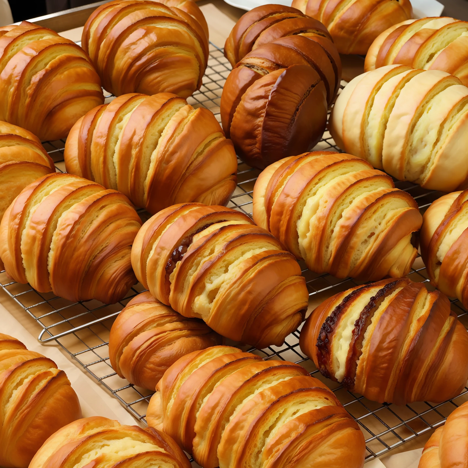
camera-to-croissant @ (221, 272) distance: 56.9 centimeters
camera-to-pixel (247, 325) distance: 57.0 centimeters
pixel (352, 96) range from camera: 69.9 centimeters
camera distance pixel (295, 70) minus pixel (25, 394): 16.8 centimeters
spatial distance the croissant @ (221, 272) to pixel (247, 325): 3.8 centimeters
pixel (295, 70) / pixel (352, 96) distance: 5.0 centimeters
